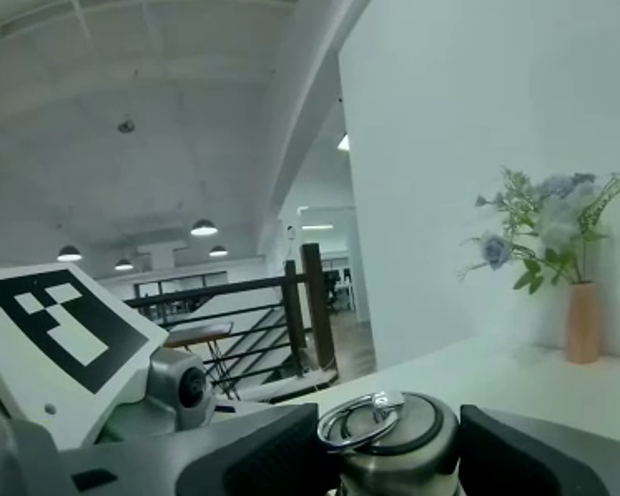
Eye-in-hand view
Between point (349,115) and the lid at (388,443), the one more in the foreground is the lid at (388,443).
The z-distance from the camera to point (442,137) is 22.2 inches.
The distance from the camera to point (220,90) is 131.6 inches.
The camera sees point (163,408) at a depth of 3.3 inches.
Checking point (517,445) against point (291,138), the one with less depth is point (517,445).
